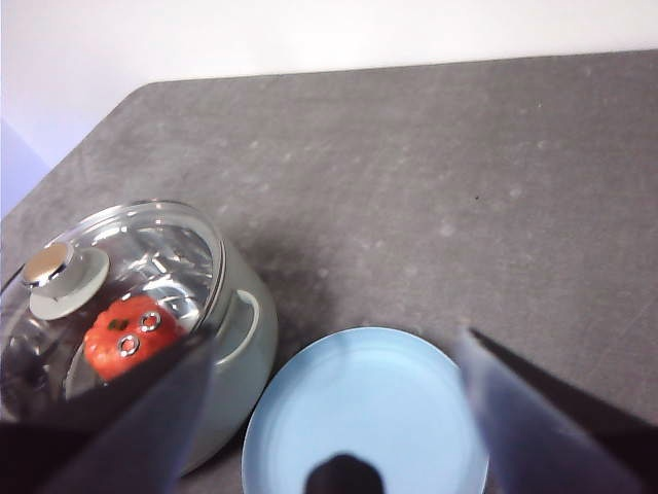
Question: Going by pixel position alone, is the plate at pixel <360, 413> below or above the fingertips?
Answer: below

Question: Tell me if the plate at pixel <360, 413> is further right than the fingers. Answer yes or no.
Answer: yes

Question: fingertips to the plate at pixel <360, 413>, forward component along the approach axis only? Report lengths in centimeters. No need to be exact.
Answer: 21 cm

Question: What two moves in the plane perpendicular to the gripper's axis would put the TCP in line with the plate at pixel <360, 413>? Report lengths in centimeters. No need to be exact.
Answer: right by 2 cm, then down by 21 cm

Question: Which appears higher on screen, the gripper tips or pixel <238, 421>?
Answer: the gripper tips

